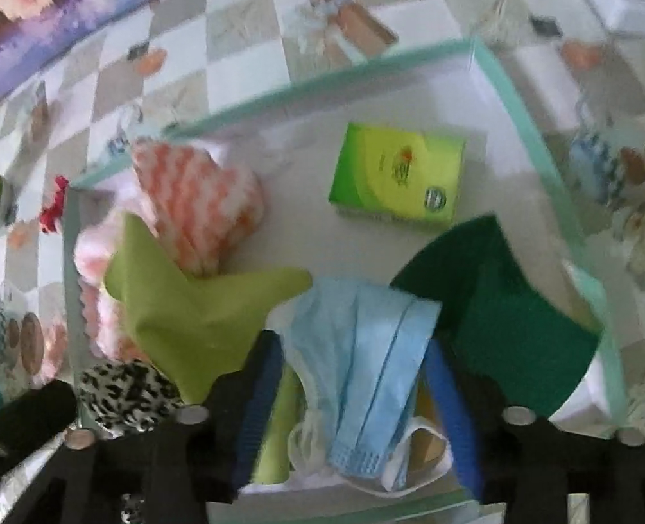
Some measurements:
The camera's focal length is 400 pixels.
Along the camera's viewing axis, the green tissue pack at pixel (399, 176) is 18 cm out.
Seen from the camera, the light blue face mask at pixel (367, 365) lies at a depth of 15 cm.
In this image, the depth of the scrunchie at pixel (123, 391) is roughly 15 cm.
